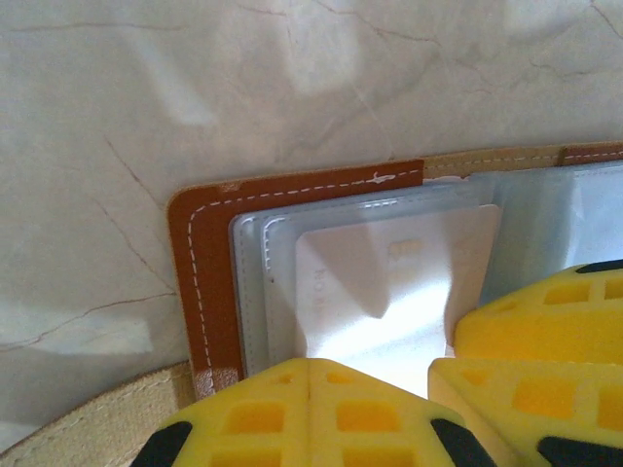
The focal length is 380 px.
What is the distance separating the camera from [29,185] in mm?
63

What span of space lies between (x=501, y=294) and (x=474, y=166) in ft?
0.132

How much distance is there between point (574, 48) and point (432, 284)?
72 mm

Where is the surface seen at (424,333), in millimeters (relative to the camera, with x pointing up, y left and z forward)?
(-27, -32, 104)

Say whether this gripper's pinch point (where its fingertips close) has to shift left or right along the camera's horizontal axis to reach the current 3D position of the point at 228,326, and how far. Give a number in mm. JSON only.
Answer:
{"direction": "left", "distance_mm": 18}

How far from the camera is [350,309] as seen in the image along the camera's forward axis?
0.296 feet

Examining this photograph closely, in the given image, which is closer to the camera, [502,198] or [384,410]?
[384,410]

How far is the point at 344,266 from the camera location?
0.278ft

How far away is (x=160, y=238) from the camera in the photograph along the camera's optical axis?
75mm

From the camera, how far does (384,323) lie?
0.096 m

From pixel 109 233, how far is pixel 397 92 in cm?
6.6

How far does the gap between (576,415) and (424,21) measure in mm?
79

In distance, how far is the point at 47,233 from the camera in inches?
2.63

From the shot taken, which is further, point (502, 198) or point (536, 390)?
point (502, 198)

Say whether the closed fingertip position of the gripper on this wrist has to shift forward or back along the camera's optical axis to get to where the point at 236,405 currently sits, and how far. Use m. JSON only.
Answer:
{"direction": "back", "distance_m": 0.024}

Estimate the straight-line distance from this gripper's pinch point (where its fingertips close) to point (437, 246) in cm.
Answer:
4.5

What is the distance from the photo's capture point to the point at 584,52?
0.329 feet

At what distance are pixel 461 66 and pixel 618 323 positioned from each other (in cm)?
6.7

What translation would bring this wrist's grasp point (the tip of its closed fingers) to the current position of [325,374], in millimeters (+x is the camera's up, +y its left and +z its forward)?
(6, -3, -13)

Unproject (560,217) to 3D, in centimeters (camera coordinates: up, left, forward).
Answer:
(0.5, -6.7, 9.9)

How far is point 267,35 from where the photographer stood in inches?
2.70

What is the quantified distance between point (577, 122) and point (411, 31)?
0.065 m

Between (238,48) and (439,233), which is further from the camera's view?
(439,233)

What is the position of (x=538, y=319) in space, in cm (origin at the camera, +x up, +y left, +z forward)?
(-2.1, -5.7, 9.2)

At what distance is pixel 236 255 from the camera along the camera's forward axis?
7.6 cm
